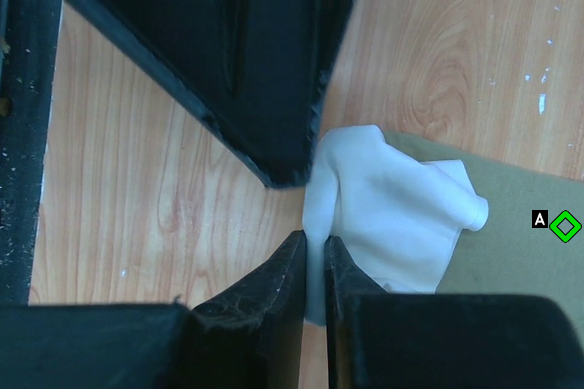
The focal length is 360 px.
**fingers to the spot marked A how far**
About 11.5 cm.

